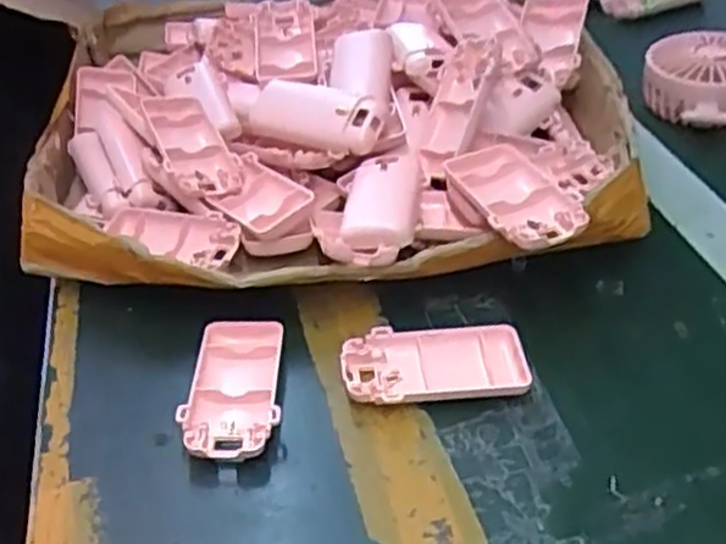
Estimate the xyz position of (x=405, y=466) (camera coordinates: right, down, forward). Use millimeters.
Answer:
(20, 96, 415)

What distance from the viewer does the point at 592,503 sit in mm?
396

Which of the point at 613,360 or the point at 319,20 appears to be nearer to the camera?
the point at 613,360

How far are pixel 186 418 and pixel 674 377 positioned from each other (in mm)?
256

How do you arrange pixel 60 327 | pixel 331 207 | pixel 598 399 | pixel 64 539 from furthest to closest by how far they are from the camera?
1. pixel 331 207
2. pixel 60 327
3. pixel 598 399
4. pixel 64 539

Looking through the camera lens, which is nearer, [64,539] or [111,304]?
[64,539]

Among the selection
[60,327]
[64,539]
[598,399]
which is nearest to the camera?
[64,539]

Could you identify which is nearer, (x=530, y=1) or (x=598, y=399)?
(x=598, y=399)

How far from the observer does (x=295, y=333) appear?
487mm

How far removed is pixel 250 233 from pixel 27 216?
138mm

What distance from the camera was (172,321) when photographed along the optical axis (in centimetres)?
49.7

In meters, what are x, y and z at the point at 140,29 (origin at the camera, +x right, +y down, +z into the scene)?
(-0.206, -0.225, 0.751)

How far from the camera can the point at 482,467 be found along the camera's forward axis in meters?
0.412

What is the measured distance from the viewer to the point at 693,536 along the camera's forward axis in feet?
1.259

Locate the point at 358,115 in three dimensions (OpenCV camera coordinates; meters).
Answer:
(-0.004, -0.106, 0.563)

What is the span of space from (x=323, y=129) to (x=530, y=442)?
0.253 m

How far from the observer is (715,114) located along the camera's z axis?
2.078 feet

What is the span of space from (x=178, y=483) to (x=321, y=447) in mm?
75

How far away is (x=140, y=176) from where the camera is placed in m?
0.564

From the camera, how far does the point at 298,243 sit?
0.514m

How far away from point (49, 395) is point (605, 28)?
0.649m

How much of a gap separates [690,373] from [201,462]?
0.849 feet

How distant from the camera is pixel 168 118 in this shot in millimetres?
579
